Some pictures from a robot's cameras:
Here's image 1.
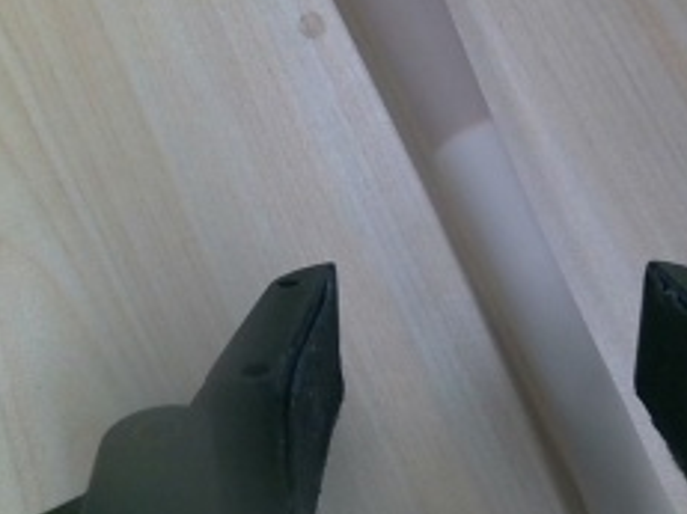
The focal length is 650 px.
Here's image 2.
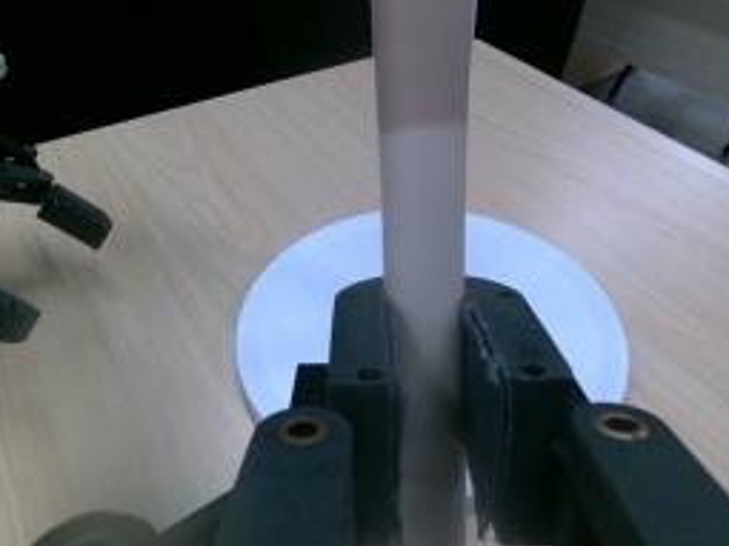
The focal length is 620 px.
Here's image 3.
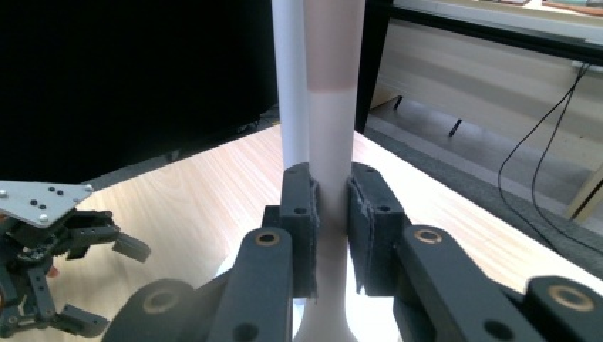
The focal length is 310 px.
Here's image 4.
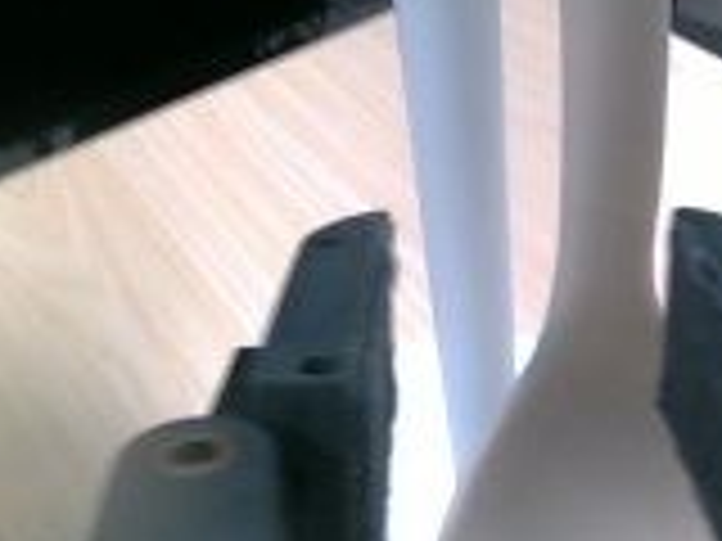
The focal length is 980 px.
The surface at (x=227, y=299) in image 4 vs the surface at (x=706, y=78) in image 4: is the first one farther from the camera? No.
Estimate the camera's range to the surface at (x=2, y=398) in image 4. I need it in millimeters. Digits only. 425
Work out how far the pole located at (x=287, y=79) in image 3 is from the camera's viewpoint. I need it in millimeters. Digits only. 181
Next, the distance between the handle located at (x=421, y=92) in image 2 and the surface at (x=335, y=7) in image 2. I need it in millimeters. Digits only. 971
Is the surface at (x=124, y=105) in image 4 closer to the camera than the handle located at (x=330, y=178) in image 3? No.
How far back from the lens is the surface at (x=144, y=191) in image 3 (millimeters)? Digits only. 501
